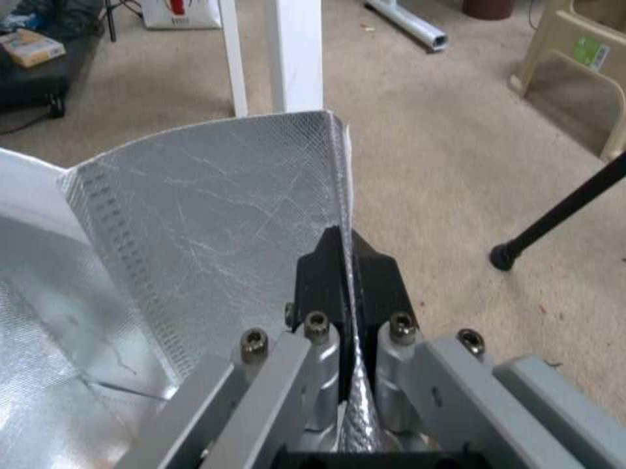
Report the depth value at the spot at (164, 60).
97.2 cm

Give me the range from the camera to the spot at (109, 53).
100.5 cm

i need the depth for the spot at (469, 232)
46.4 cm

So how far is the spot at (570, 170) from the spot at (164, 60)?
105.8 cm

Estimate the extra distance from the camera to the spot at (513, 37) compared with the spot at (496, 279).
59.6 cm

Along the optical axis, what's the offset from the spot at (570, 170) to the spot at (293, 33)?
-37.5 cm

